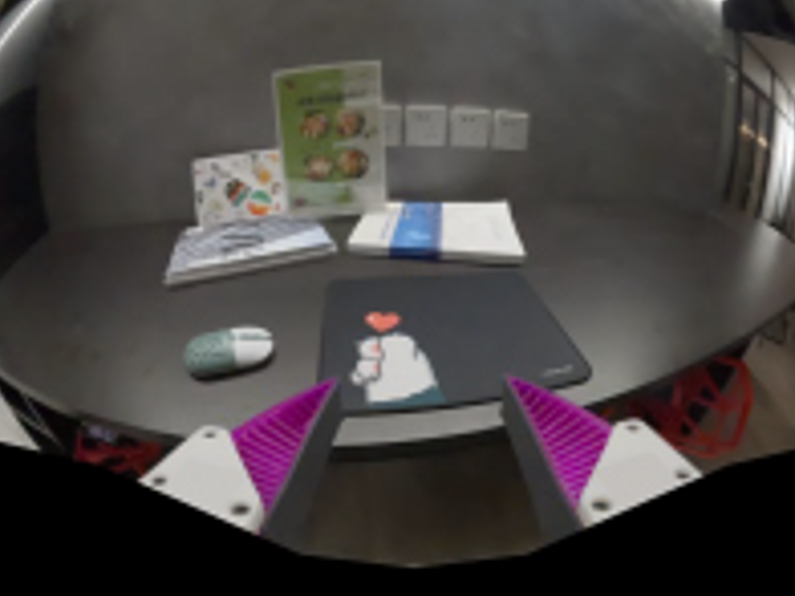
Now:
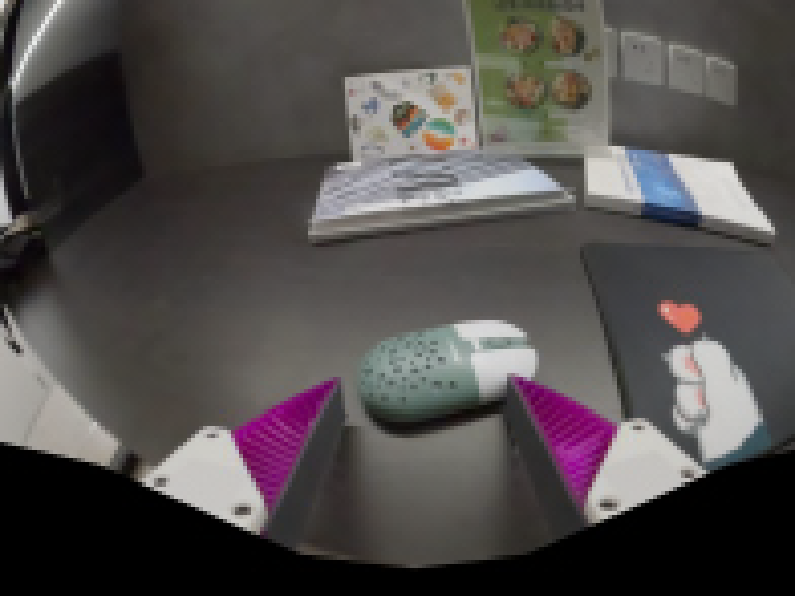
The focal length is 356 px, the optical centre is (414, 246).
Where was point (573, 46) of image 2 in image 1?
[355, 128]
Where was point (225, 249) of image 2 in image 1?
[115, 291]
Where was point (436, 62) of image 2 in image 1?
[260, 145]
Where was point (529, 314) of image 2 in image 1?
[278, 323]
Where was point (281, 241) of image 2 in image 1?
[148, 286]
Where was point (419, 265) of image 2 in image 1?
[225, 298]
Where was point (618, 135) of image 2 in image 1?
[397, 193]
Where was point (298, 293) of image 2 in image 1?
[157, 317]
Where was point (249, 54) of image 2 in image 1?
[129, 134]
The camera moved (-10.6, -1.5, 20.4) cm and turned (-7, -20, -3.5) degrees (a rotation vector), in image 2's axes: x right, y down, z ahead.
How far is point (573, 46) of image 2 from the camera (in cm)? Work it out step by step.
In image 1: (355, 128)
Lens distortion: too large to triangulate
Estimated depth: about 42.0 cm
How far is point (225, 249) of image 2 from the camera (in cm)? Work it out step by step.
In image 1: (115, 291)
Lens distortion: too large to triangulate
Estimated depth: about 37.7 cm
